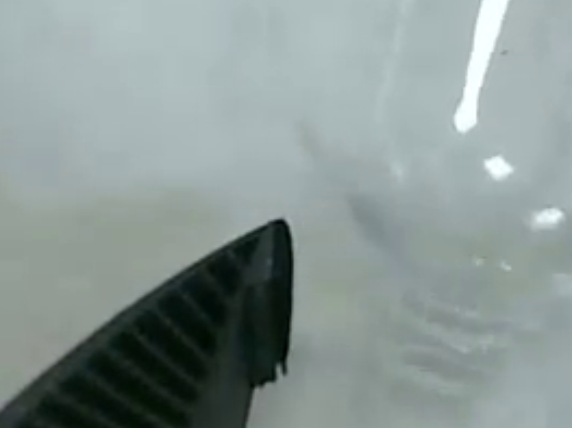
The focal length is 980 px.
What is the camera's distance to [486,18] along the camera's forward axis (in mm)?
126

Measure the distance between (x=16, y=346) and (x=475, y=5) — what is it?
0.078m

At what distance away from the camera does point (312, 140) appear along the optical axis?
13.1 cm

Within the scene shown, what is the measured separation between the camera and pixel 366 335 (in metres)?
0.135

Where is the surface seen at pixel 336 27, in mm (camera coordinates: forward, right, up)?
(128, 7, 25)

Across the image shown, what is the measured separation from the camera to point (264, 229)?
5.09 inches

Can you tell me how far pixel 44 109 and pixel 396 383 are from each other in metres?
0.060

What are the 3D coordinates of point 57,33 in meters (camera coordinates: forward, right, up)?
(0.131, -0.030, 0.024)

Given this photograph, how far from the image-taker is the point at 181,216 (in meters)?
0.133

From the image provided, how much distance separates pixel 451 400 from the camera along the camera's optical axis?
13.5 centimetres

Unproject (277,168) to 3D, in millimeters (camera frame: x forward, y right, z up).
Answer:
(131, -1, 6)

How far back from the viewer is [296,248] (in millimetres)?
134

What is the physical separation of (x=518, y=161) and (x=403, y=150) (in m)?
0.015

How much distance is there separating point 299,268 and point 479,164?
0.093 ft

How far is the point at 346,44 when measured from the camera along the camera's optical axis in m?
0.128

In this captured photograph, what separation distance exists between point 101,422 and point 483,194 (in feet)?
0.191

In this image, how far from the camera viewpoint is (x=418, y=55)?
0.127 m
